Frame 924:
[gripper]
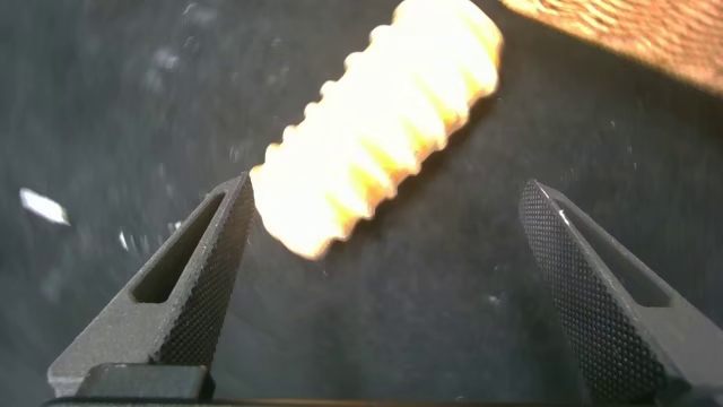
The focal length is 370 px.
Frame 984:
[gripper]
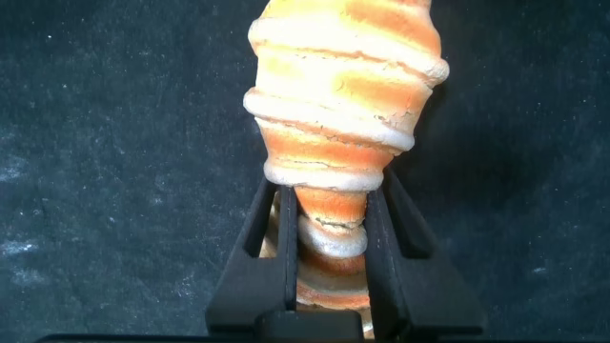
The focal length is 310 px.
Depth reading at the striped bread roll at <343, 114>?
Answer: 85 mm
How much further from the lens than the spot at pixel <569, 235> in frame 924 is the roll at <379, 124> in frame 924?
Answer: 69 mm
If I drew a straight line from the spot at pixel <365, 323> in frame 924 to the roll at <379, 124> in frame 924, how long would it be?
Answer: 102 mm
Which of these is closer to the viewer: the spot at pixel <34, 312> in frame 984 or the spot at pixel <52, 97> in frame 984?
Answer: The spot at pixel <52, 97> in frame 984
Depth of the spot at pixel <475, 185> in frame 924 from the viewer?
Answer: 191 mm
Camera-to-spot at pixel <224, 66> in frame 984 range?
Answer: 111 mm
